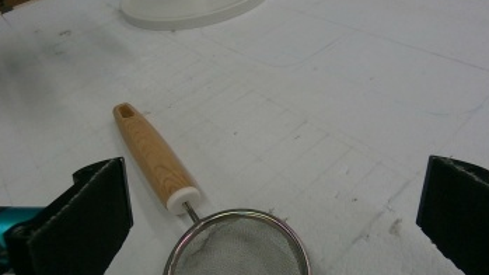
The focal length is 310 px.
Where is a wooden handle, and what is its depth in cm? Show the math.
Location: (163, 170)
Edges: (139, 166), (168, 146)
Size in the image = sqrt((168 - 139)^2 + (166 - 146)^2) = 35 px
True size ≈ 2.2 cm
Distance = focal length * true size / size in the image = 310 * 2.2 / 35 = 19.5 cm
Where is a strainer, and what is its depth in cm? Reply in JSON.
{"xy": [237, 274], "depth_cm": 14.9}
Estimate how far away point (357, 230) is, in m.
0.156
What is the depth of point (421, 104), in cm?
21.0
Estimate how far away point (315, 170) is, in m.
0.185
